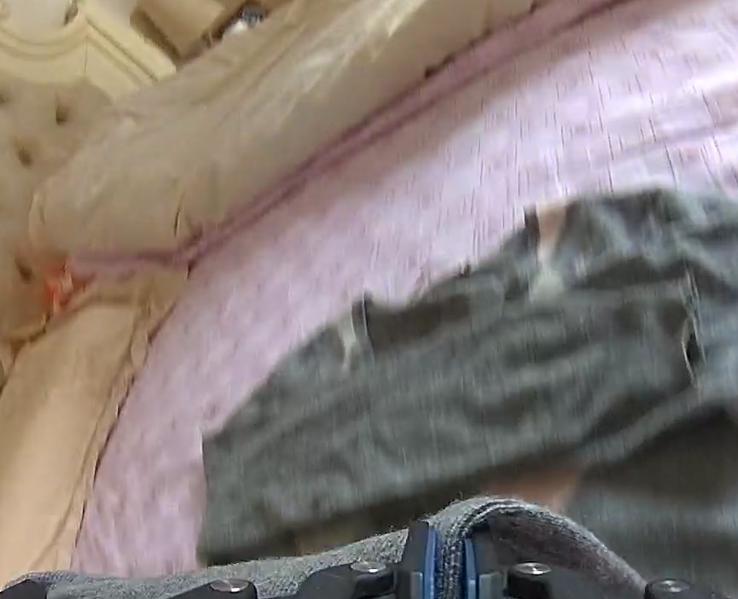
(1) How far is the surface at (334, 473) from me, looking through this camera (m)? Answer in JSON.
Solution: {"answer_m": 0.413}
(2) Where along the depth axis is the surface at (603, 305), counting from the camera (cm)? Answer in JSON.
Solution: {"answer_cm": 33.8}
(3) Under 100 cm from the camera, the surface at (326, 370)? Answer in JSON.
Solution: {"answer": true}
